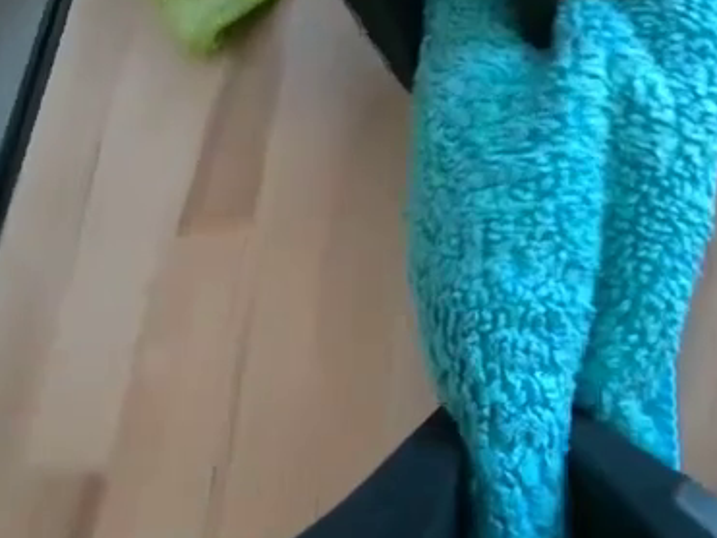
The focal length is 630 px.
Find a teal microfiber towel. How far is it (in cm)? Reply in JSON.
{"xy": [571, 134], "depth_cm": 9.4}
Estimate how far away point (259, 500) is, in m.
0.127
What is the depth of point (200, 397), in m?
0.141
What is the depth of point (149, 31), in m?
0.187
